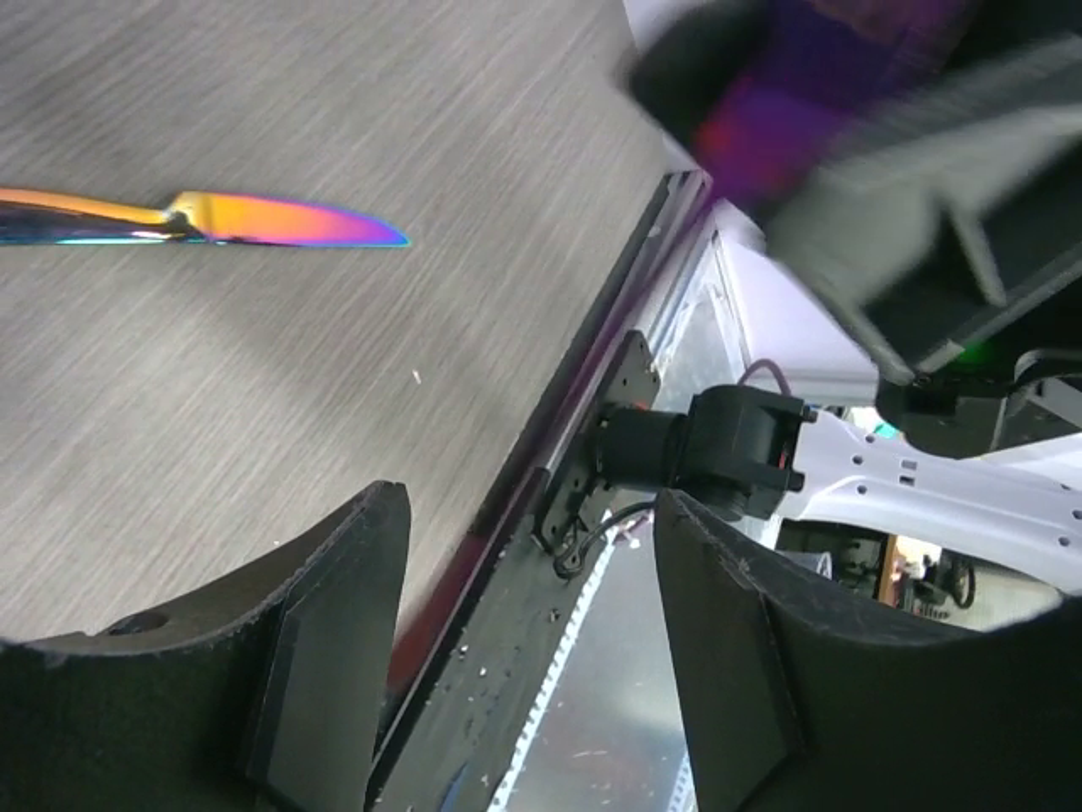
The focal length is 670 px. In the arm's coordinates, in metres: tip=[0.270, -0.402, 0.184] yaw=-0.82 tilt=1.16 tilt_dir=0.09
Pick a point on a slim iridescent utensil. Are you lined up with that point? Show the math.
Slim iridescent utensil: at (36, 219)
Spot straight below the gripper: (156, 440)
Gap right in the picture ≈ -0.037 m
Gap up in the picture ≈ 0.073 m
Picture right, in the arm's axes = (cos(yaw), sin(yaw)) = (cos(-0.82), sin(-0.82)) = (0.682, -0.731)
Picture up, in the arm's axes = (-sin(yaw), cos(yaw)) = (0.731, 0.682)
Move = gap right × picture right + gap up × picture up = -0.037 × (0.682, -0.731) + 0.073 × (0.731, 0.682) = (0.028, 0.077) m
Goal = tip + move = (0.270, -0.402) + (0.028, 0.077) = (0.298, -0.325) m
Distance to move = √(0.028² + 0.077²) = 0.082 m
Lined up (within 0.02 m)? 0.082 ≥ 0.02, so no
